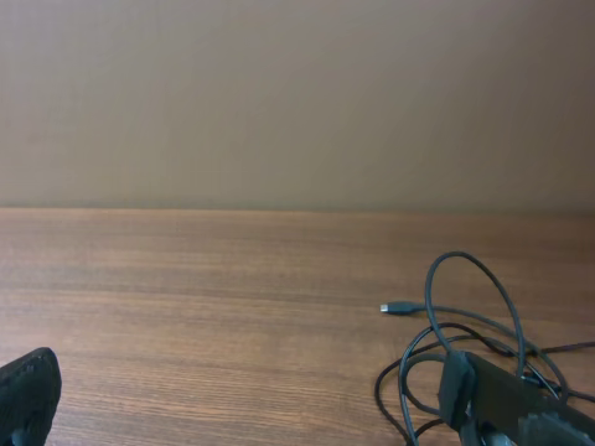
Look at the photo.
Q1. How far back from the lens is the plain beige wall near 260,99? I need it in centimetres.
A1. 57.9 cm.

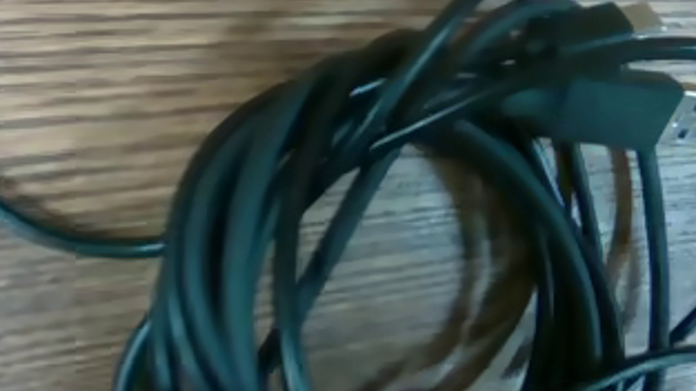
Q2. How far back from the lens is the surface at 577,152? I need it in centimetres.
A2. 15.2 cm.

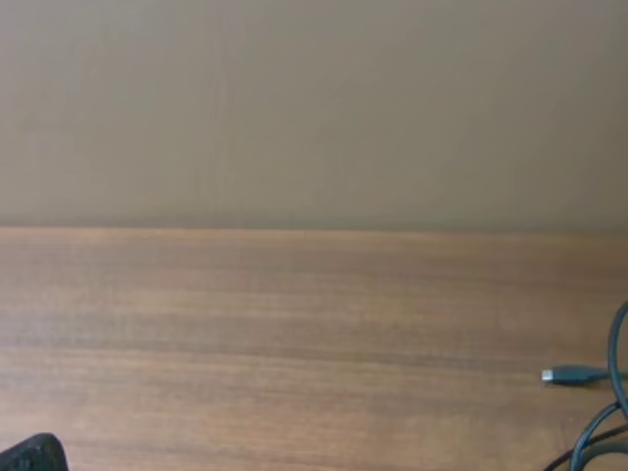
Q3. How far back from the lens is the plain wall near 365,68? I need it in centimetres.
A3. 58.4 cm.

